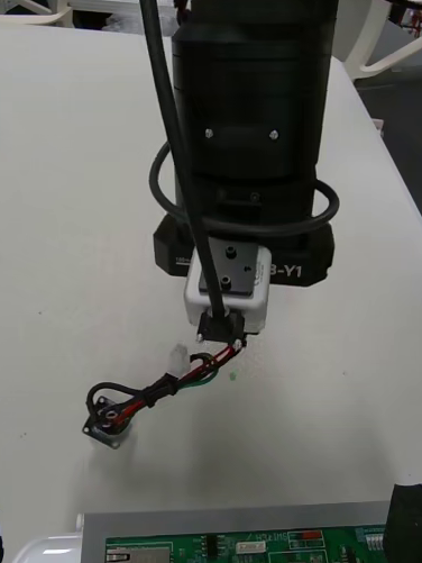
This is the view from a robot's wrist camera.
Operator: What is the distance between the point at (403, 147) and the round metal socket located at (109, 424), measured point to point? A rough figure will do.
Robot: As the crow flies, the point at (403, 147) to the round metal socket located at (109, 424) is 228 cm.
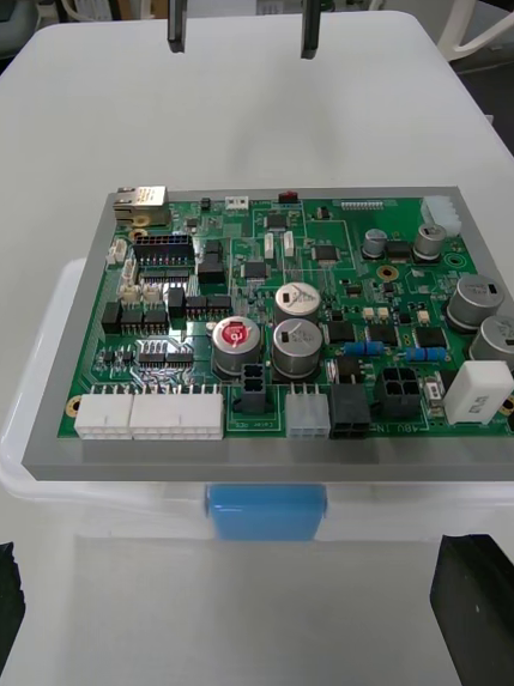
Operator: What is the distance between the point at (236, 505) and the blue latch located at (262, 513), measured point to point? A rough figure will do.
Robot: As the crow flies, the point at (236, 505) to the blue latch located at (262, 513) is 1 cm.
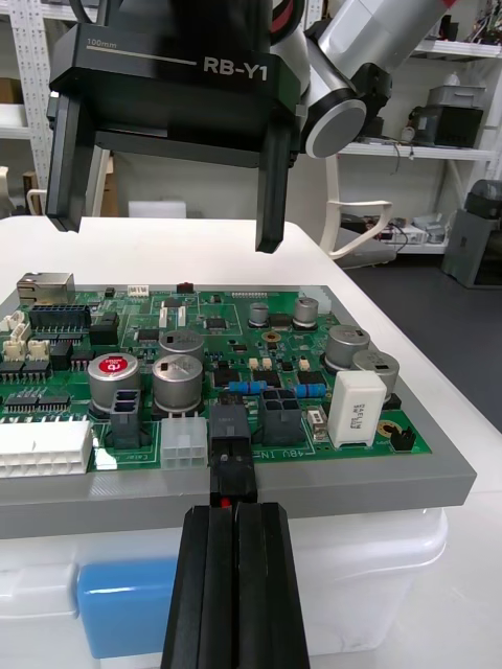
Operator: What is the distance between the white block located at (357, 410) and the white connector located at (183, 448), measured point to point? A rough figure will do.
Robot: As the crow flies, the white block located at (357, 410) to the white connector located at (183, 448) is 6 cm.
